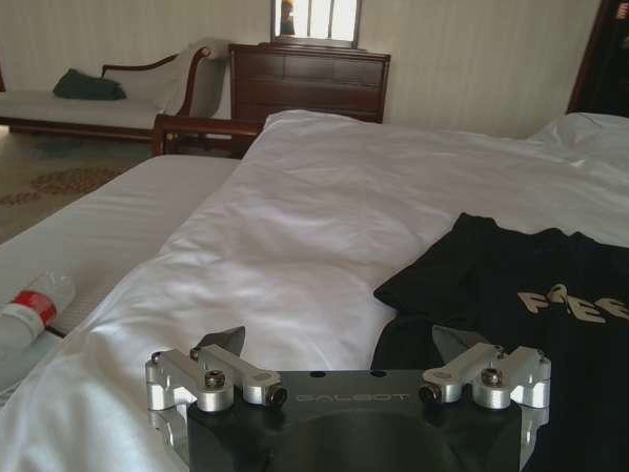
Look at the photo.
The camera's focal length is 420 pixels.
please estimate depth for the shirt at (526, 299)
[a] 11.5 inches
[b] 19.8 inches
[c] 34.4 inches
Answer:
b
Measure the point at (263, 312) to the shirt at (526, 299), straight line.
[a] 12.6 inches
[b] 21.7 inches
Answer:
a
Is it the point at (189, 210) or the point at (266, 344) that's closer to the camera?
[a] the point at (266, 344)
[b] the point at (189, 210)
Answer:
a
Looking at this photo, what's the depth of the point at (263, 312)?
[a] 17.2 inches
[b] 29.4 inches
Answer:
a
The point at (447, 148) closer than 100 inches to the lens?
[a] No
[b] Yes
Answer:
b
